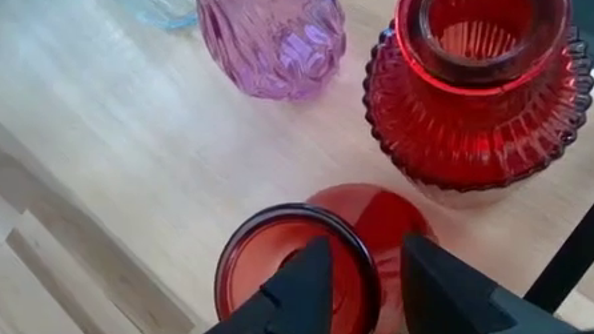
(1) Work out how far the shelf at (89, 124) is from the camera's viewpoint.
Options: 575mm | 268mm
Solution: 268mm
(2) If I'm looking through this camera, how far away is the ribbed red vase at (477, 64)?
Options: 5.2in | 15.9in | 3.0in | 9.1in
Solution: 3.0in
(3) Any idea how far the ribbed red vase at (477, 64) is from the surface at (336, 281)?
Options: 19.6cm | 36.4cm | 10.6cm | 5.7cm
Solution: 5.7cm
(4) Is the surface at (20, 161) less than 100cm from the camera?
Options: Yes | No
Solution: Yes
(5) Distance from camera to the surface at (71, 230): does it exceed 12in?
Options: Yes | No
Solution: Yes
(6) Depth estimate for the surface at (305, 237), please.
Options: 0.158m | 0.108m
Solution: 0.108m
